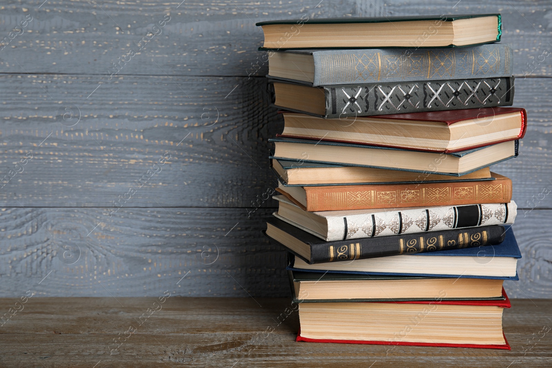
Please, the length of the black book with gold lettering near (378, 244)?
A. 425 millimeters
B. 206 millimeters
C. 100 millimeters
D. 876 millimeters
B.
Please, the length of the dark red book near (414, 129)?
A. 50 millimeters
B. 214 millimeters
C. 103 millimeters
B.
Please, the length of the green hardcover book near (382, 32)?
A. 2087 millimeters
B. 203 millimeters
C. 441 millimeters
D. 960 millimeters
B.
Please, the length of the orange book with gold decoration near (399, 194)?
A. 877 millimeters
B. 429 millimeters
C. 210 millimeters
C.
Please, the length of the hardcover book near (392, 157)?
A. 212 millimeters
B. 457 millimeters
A.
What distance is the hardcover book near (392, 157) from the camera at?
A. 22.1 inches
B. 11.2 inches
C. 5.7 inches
A.
